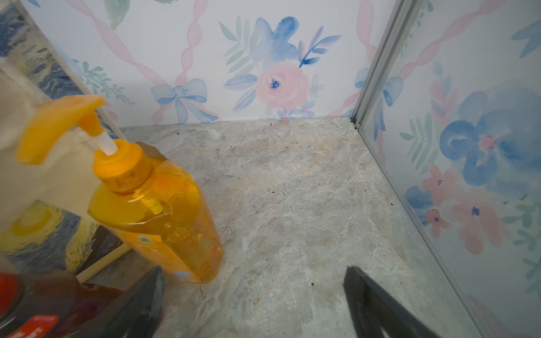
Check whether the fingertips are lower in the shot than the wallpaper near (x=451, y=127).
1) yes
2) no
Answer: 1)
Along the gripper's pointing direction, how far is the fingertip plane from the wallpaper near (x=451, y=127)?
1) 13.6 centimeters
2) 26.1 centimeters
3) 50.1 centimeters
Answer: 2)
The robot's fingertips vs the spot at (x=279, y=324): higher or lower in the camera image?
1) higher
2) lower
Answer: 1)
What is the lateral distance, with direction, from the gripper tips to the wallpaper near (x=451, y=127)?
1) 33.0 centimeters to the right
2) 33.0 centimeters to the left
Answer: 1)
